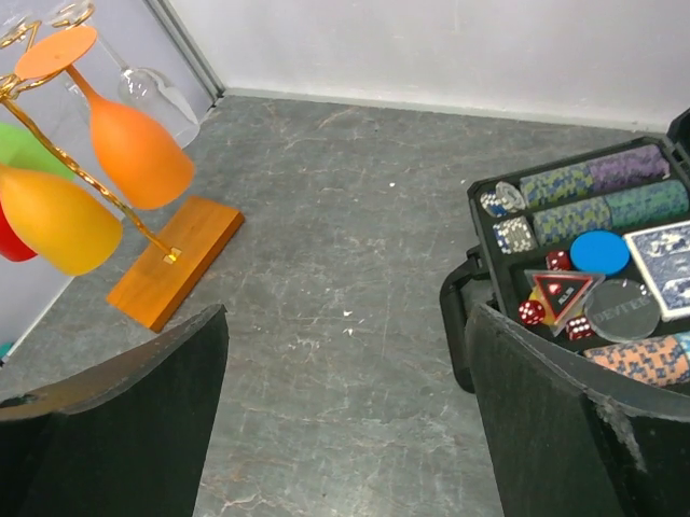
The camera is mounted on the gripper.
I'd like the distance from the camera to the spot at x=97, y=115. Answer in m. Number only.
0.453
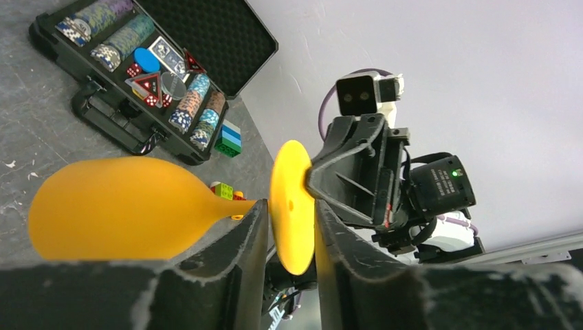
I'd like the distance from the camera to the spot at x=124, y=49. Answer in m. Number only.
0.504
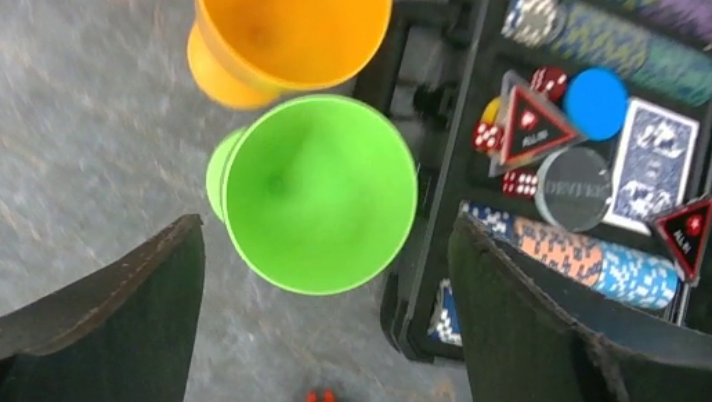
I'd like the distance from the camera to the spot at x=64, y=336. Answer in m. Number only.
0.076
